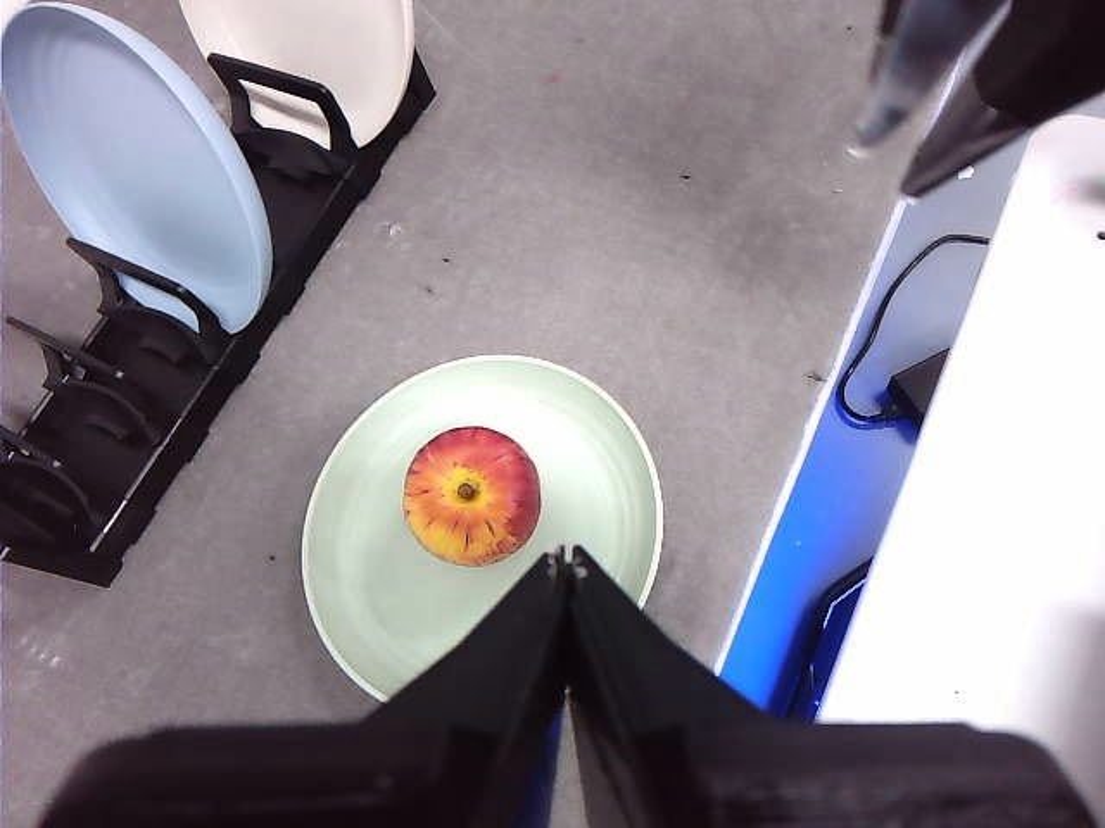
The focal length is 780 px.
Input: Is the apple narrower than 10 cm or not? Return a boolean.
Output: true
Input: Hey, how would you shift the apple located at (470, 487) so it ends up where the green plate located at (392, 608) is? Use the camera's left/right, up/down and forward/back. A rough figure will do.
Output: left 5 cm, down 7 cm, forward 3 cm
